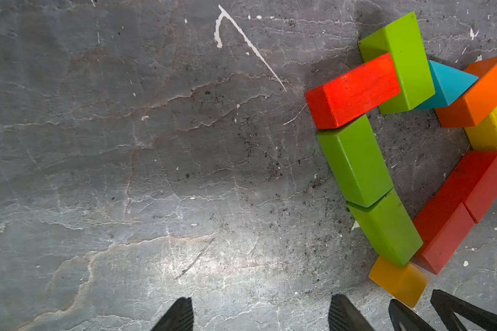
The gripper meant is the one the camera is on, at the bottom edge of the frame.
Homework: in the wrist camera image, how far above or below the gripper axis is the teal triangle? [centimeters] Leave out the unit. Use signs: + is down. -6.9
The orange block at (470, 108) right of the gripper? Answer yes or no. yes
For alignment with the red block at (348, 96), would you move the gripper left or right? right
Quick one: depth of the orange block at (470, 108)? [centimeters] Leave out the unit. 19.9
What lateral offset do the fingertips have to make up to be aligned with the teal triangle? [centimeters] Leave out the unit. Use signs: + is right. +15.2
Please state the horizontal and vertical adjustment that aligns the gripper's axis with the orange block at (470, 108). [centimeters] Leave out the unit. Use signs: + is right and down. [+17.6, -4.8]
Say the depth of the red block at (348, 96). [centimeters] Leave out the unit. 16.3
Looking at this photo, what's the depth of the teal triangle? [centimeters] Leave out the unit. 18.9
